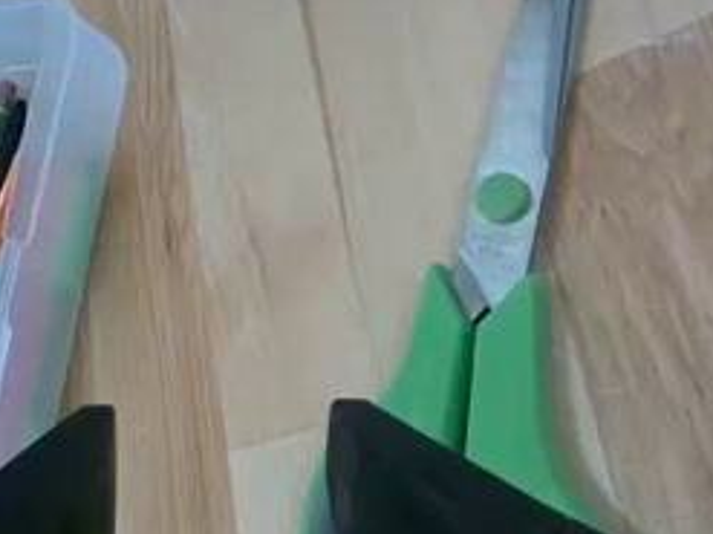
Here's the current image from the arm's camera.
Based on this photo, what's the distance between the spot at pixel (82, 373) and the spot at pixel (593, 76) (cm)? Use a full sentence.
The straight-line distance between the spot at pixel (82, 373) and the spot at pixel (593, 76) is 15.6 centimetres.
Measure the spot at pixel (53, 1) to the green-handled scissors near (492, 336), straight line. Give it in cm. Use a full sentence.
As the crow flies, the spot at pixel (53, 1) to the green-handled scissors near (492, 336) is 15.4 centimetres.
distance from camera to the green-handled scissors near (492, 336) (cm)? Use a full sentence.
Measured from the camera, the green-handled scissors near (492, 336) are 19.6 centimetres away.
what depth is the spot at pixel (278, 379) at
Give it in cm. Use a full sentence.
The spot at pixel (278, 379) has a depth from the camera of 22.9 centimetres.
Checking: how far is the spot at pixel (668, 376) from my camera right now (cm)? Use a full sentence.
In camera coordinates, the spot at pixel (668, 376) has a depth of 18.5 centimetres.
